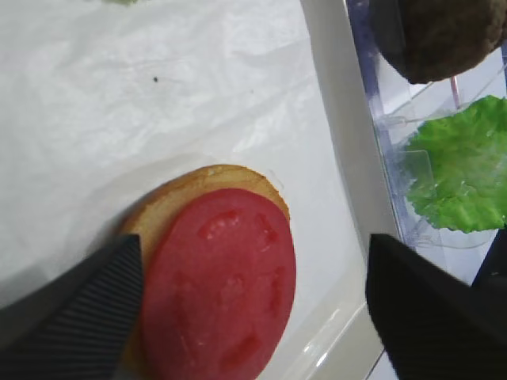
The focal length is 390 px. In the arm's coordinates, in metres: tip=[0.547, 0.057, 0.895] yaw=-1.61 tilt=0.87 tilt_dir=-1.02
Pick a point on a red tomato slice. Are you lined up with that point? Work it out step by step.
Red tomato slice: at (220, 280)
Spot straight below the gripper: (184, 250)
Gap right in the image ≈ 0.019 m
Gap up in the image ≈ -0.014 m
Image right, in the arm's axes = (cos(yaw), sin(yaw)) = (cos(-1.61), sin(-1.61)) = (-0.039, -0.999)
Image up, in the arm's axes = (-sin(yaw), cos(yaw)) = (0.999, -0.039)
Move = gap right × image right + gap up × image up = 0.019 × (-0.039, -0.999) + (-0.014) × (0.999, -0.039) = (-0.015, -0.018) m
New position = tip + move = (0.547, 0.057) + (-0.015, -0.018) = (0.532, 0.039) m
Distance to move = √((-0.015)² + (-0.018)²) = 0.023 m
Lined up (within 0.02 m)? 0.023 ≥ 0.02, so no
